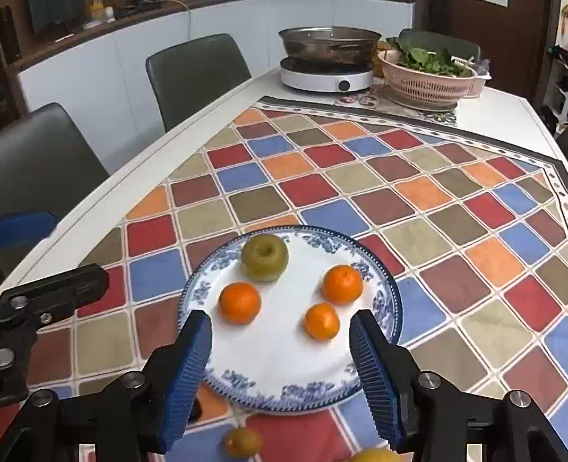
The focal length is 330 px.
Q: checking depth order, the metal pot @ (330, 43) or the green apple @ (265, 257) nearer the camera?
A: The green apple.
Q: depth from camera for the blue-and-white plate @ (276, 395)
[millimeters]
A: 242 millimeters or so.
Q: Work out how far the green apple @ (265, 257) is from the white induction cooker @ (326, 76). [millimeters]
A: 546 millimeters or so.
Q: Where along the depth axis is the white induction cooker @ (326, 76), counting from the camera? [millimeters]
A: Somewhere near 691 millimeters.
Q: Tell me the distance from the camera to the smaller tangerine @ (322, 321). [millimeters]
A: The depth is 275 millimeters.
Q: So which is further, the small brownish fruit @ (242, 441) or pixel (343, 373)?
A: pixel (343, 373)
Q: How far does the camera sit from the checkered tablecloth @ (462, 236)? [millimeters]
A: 377 millimeters.
